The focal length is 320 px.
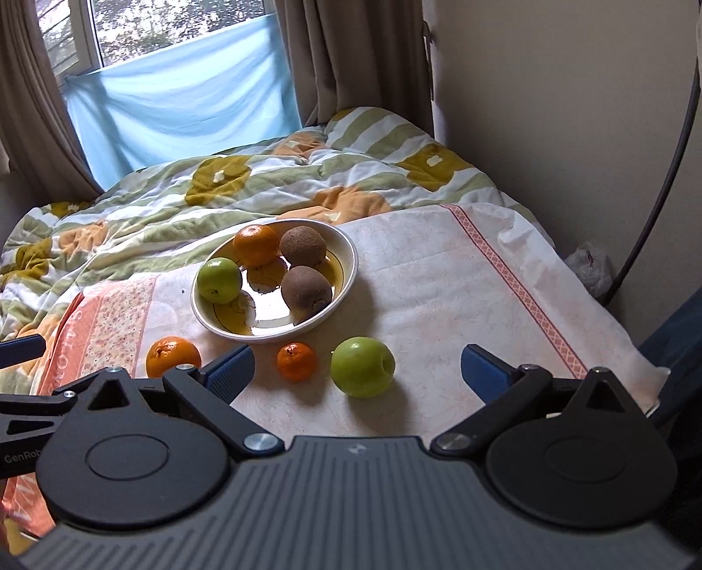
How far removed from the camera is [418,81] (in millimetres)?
1299

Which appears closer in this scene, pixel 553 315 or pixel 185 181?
pixel 553 315

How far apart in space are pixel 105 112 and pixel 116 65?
24.9cm

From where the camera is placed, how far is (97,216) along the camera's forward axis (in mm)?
1020

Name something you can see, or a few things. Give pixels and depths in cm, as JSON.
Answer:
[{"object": "small orange", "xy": [295, 360], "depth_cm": 28.1}, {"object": "loose apple", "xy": [363, 367], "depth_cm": 25.3}]

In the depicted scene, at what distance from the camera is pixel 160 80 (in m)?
1.164

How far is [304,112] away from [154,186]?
28.30 inches

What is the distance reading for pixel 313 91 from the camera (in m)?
1.232

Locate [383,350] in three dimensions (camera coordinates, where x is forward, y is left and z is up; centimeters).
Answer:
(26.6, -2.3, -6.7)

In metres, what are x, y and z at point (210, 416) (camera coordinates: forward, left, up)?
(0.062, 0.032, -0.033)

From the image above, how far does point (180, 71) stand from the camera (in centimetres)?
117.6

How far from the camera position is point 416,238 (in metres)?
0.436

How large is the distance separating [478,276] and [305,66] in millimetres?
1191

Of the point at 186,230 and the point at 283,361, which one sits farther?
the point at 186,230

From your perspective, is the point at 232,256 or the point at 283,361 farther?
the point at 232,256

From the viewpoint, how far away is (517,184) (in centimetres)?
100.4

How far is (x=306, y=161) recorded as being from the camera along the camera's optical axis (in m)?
1.089

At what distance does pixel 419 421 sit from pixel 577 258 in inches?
29.30
